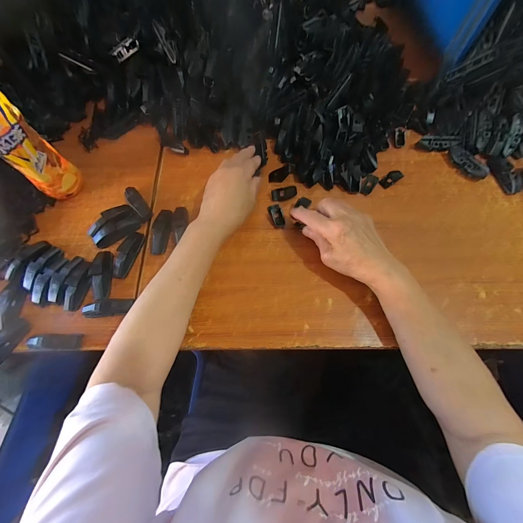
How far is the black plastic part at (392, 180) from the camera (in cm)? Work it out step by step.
Opposite edges: (381, 186), (400, 171)
Physical size ≈ 4.1 cm
Size in pixels = √((400 - 381)² + (186 - 171)²) = 24 px
Focal length ≈ 260 px
Depth = focal length × physical size / size in pixels = 260 × 4.1 / 24 = 44.4 cm
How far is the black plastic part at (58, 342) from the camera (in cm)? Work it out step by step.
Opposite edges: (26, 342), (82, 342)
Physical size ≈ 7.5 cm
Size in pixels = 82 - 26 = 56 px
Depth = focal length × physical size / size in pixels = 260 × 7.5 / 56 = 34.8 cm
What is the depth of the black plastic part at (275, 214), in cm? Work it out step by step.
Opposite edges: (272, 204), (281, 228)
Physical size ≈ 4.0 cm
Size in pixels = √((281 - 272)² + (228 - 204)²) = 26 px
Depth = focal length × physical size / size in pixels = 260 × 4.0 / 26 = 40.0 cm
